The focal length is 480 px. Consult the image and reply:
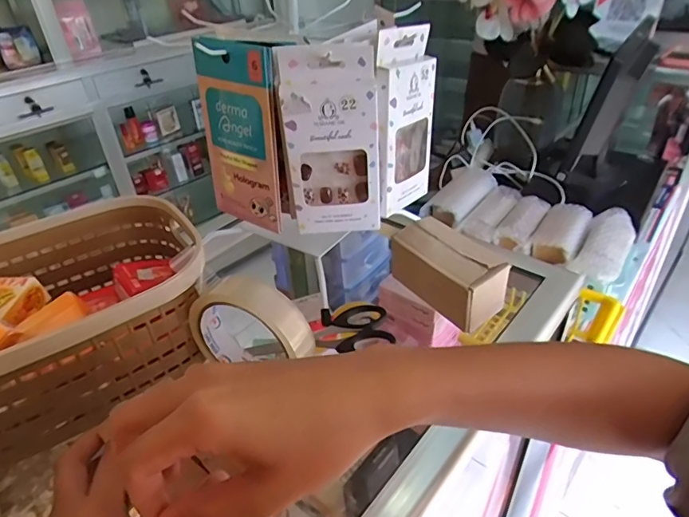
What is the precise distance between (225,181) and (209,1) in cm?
194.7

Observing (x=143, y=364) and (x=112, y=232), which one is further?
(x=112, y=232)

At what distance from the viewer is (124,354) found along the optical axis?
335mm

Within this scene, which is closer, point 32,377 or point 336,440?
point 336,440

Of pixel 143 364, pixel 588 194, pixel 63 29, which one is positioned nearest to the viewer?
pixel 143 364

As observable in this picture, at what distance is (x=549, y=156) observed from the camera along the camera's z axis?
1120mm

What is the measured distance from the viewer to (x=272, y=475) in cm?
20.4

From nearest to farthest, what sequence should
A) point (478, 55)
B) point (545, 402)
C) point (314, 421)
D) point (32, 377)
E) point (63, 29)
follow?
point (314, 421) < point (545, 402) < point (32, 377) < point (63, 29) < point (478, 55)

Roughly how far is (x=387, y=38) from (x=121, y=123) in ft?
5.311

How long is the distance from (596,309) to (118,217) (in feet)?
2.181

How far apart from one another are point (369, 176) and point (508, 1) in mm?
820

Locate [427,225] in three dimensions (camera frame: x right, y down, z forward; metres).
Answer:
(0.079, -0.031, 0.453)

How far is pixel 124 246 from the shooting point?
0.451m

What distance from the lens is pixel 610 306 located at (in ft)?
2.255

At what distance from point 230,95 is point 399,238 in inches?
7.53

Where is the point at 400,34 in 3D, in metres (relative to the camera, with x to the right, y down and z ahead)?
(0.042, -0.168, 0.360)

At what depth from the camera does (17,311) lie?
0.357 m

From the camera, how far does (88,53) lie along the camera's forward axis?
5.316 feet

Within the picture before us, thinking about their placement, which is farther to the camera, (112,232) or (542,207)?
(542,207)

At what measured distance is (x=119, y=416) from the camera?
0.217m

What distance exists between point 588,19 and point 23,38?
160.2 centimetres

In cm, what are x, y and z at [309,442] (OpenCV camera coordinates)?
(-1.5, 7.8, 20.4)

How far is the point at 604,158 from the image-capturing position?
3.136 ft
